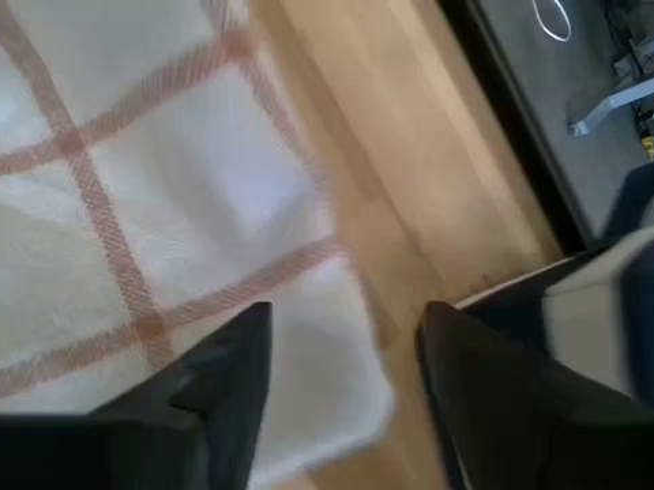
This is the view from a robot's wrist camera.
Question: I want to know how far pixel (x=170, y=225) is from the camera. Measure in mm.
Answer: 190 mm.

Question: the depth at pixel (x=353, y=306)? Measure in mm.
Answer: 239 mm.

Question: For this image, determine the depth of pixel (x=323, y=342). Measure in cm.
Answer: 22.5 cm.

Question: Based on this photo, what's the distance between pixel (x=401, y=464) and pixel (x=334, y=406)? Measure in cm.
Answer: 5.5 cm.

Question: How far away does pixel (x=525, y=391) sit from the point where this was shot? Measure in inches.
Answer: 2.7 in.

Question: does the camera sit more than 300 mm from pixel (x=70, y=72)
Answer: No.

